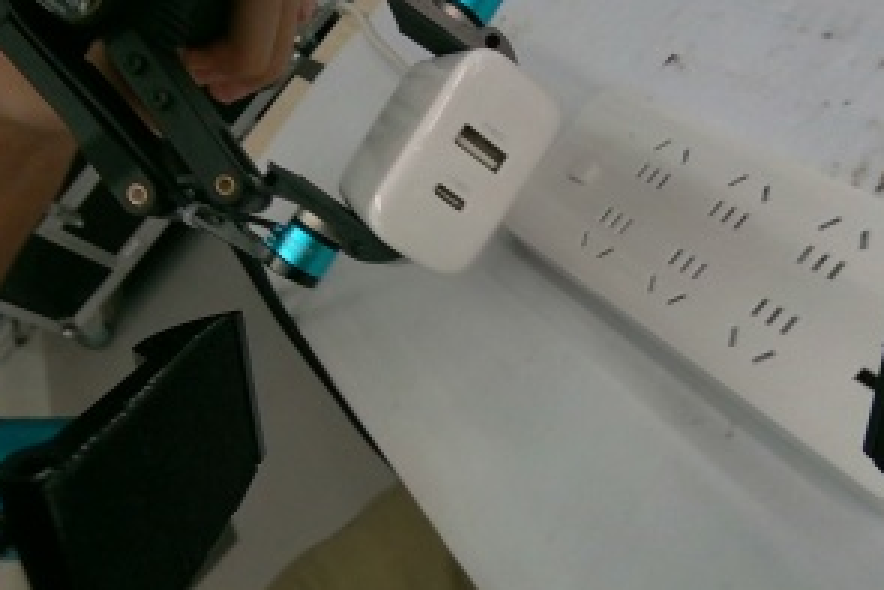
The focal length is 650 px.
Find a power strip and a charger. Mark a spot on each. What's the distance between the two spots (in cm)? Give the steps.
Power strip: at (762, 277), depth ≈ 23.9 cm
Charger: at (453, 163), depth ≈ 13.7 cm
Difference across the image ≈ 10.8 cm
Depth difference = 23.9 - 13.7 = 10.2 cm
Straight-line distance = √(difference across the image² + depth difference²) = √(10.8² + 10.2²) = 14.9 cm
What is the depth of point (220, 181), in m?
0.161
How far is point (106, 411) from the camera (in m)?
0.068
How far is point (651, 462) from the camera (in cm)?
26.3
